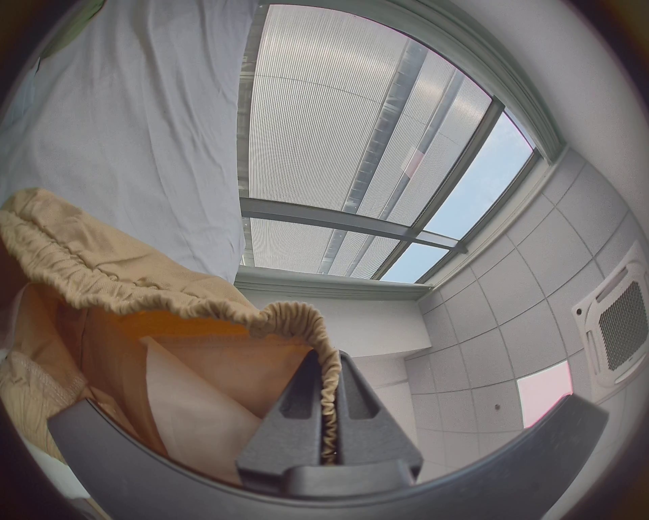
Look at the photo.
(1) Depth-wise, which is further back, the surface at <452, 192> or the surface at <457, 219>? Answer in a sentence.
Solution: Comparing the surface at <457, 219> and the surface at <452, 192>, the more distant object is the surface at <457, 219>.
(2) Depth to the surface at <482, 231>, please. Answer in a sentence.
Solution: The surface at <482, 231> sits 168 cm from the camera.
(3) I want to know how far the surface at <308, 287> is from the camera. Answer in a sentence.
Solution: The range from the camera to the surface at <308, 287> is 202 cm.
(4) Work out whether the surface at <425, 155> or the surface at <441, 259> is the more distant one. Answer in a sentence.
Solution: Between the surface at <425, 155> and the surface at <441, 259>, the one lying at greater depth is the surface at <441, 259>.
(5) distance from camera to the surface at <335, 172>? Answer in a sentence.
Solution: The camera is separated from the surface at <335, 172> by 122 cm.
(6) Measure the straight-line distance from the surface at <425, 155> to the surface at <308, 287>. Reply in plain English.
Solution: Straight-line distance, the surface at <425, 155> to the surface at <308, 287>: 174 cm.
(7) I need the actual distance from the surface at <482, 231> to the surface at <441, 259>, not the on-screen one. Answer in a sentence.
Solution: Taking depth into account, the surface at <482, 231> and the surface at <441, 259> are 68 cm apart.
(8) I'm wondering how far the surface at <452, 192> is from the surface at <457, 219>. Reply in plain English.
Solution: Straight-line distance, the surface at <457, 219> to the surface at <452, 192>: 44 cm.
